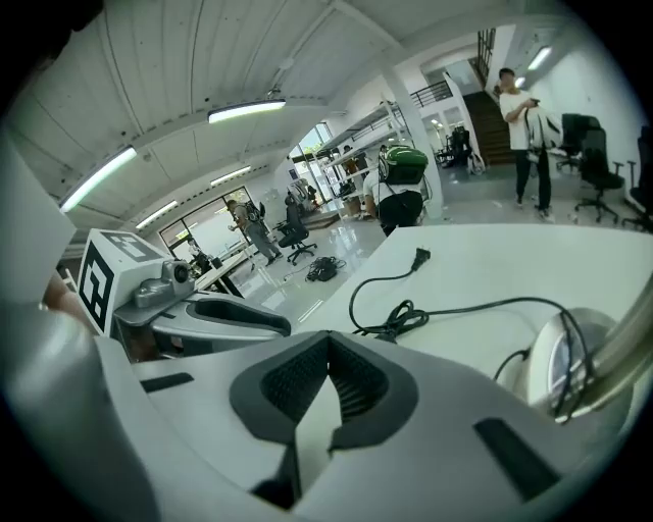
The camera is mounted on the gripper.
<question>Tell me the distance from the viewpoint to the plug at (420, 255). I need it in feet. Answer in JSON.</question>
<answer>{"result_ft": 0.8}</answer>
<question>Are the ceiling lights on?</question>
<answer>Yes, the long ceiling lights are lit.</answer>
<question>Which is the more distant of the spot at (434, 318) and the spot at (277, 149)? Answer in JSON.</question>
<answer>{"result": "spot at (277, 149)"}</answer>
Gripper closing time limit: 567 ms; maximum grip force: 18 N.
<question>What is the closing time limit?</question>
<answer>The gripper closing time limit is 567 ms.</answer>
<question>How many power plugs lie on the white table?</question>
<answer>There is one plug on the table.</answer>
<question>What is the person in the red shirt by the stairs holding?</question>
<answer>The shirt is white, not red; they're holding a bag or garment.</answer>
